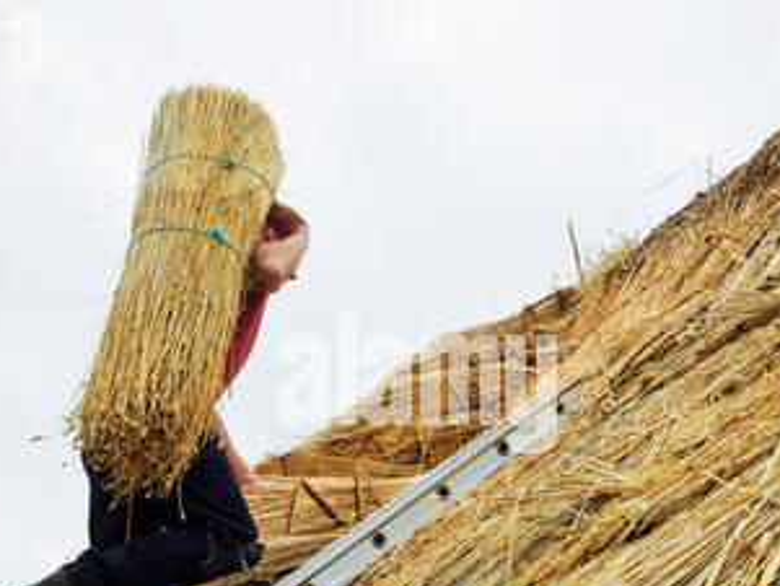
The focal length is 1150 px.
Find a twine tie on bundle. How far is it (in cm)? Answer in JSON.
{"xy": [218, 159], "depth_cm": 289.8}
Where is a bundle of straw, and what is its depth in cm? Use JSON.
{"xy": [180, 289], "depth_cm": 268.4}
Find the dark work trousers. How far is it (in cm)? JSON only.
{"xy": [143, 558], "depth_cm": 275.8}
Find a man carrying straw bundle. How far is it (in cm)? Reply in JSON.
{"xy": [141, 545], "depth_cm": 276.9}
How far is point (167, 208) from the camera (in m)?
2.79
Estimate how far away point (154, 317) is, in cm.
264.3
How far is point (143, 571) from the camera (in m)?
2.76
